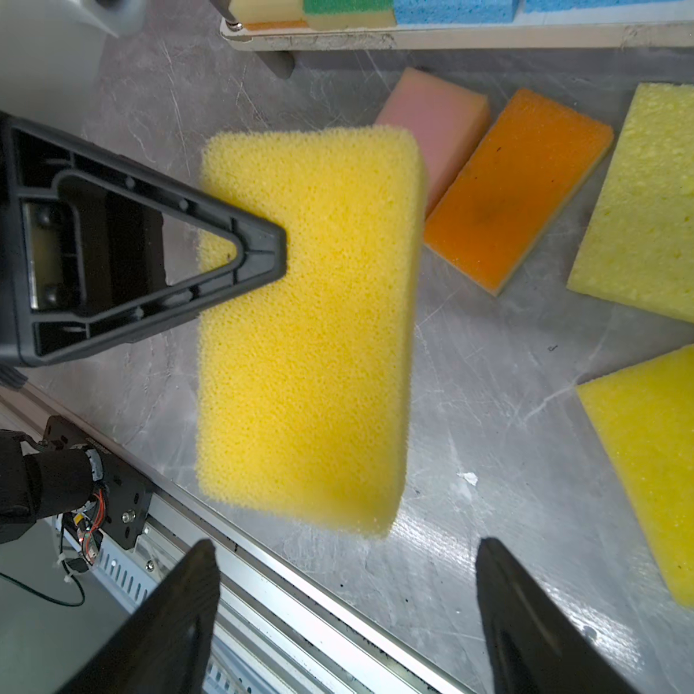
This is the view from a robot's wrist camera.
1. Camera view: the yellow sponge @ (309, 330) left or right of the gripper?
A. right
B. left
B
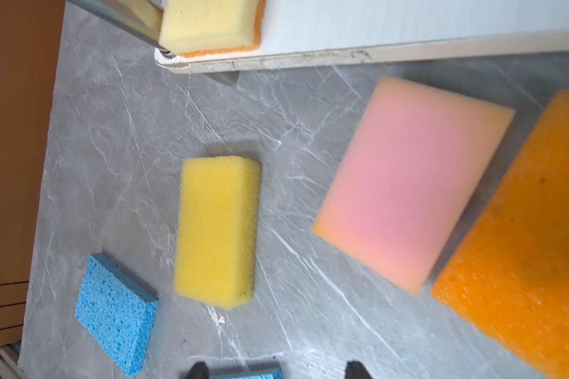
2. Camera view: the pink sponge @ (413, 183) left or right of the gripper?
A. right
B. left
A
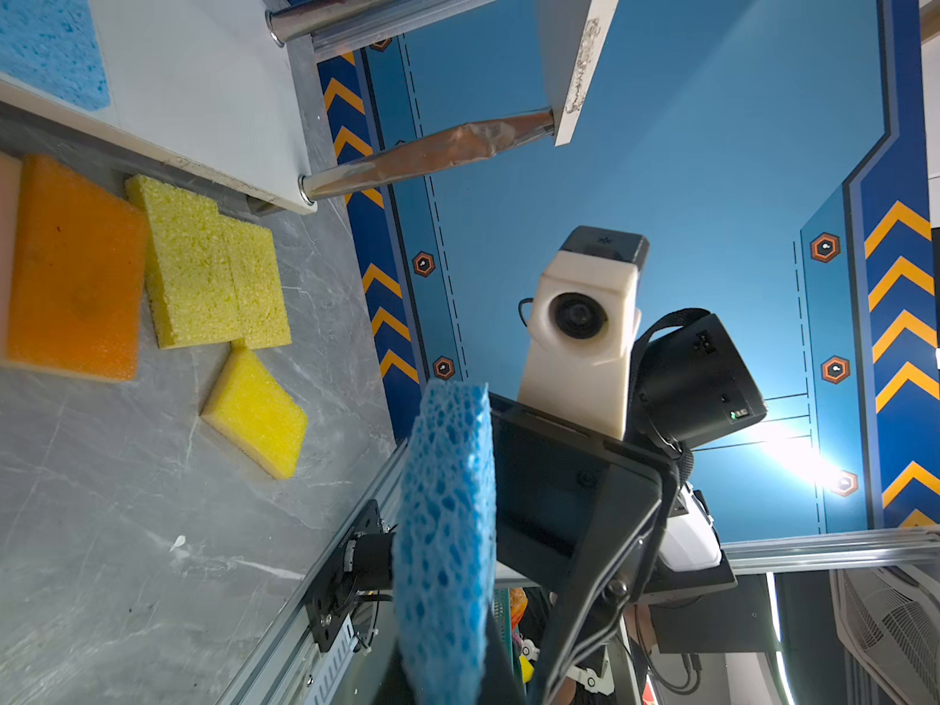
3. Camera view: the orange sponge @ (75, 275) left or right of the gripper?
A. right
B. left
B
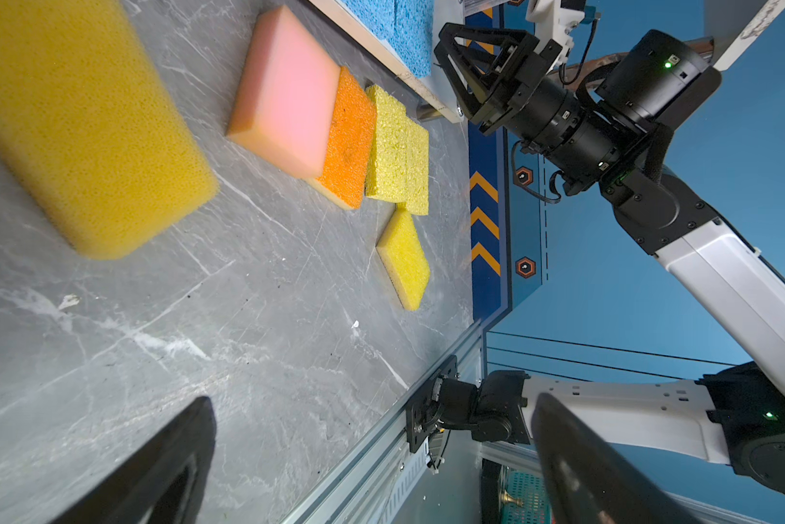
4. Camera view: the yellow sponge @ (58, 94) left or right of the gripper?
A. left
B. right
A
